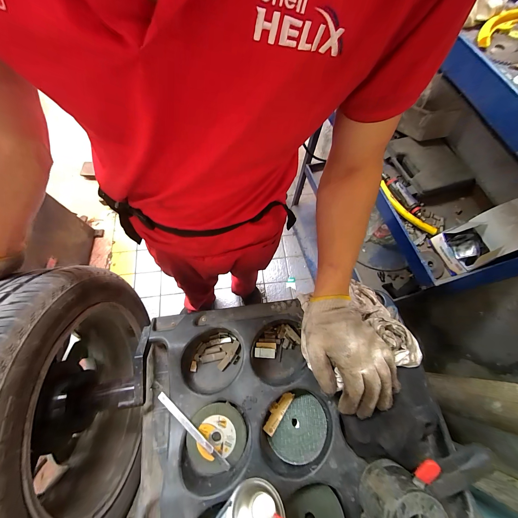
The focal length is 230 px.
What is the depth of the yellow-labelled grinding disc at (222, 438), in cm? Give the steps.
Edges: (217, 401), (217, 474)
Physical span ≈ 12.0 cm
Span in the image = 474 - 401 = 73 px
Depth = focal length · physical span / span in the image = 230 · 12.0 / 73 = 37.8 cm
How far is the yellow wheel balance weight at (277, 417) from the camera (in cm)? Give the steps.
Edges: (290, 392), (266, 434)
Physical span ≈ 8.5 cm
Span in the image = √((290 - 266)² + (434 - 392)²) = 48 px
Depth = focal length · physical span / span in the image = 230 · 8.5 / 48 = 40.7 cm
